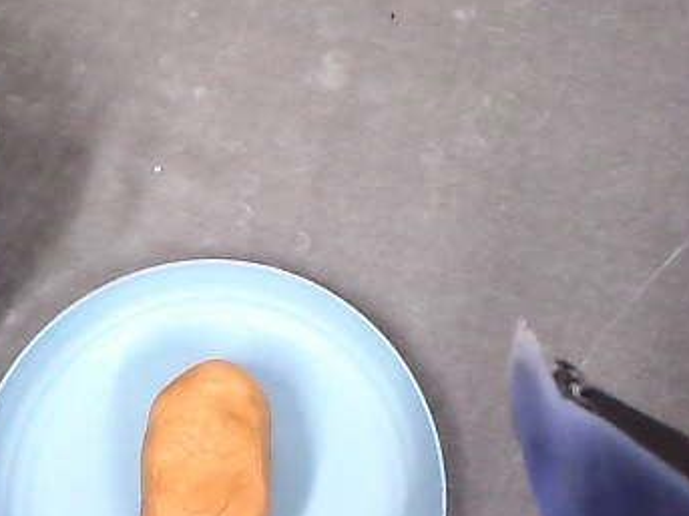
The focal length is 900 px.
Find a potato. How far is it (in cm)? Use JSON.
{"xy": [205, 454], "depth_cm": 34.7}
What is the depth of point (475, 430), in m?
0.40
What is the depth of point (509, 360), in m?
0.41
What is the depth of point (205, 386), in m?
0.36
